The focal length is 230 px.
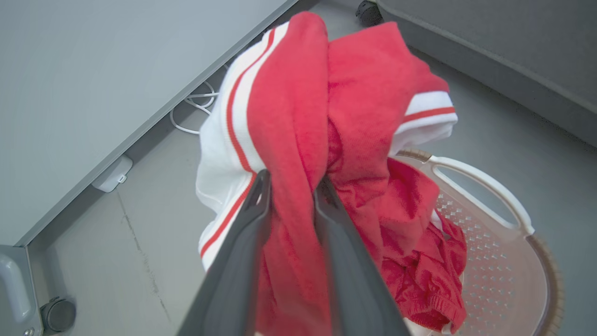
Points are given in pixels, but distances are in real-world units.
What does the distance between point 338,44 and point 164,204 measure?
1.717ft

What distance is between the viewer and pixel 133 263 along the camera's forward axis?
45.4 cm

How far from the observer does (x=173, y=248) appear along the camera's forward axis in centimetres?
45.0

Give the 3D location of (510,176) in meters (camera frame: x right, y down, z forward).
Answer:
(0.355, 0.025, 0.371)

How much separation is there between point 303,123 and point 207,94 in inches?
22.32

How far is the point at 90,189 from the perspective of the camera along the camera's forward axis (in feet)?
1.82

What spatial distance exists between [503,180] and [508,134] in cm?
9.1

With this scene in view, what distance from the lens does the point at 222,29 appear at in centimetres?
49.0

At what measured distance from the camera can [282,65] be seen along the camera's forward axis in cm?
9.0

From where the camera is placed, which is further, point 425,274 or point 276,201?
point 425,274

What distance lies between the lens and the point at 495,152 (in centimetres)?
39.3

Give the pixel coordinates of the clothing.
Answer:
(364, 93)

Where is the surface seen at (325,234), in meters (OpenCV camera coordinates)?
(0.008, 0.023, 0.071)

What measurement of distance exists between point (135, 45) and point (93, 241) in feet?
1.42

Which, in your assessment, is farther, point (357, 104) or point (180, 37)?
point (180, 37)

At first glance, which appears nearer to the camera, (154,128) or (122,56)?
(122,56)

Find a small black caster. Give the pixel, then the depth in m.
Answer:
[58, 314], 0.405 m

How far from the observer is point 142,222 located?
487 millimetres

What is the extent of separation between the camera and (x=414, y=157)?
26.5 cm
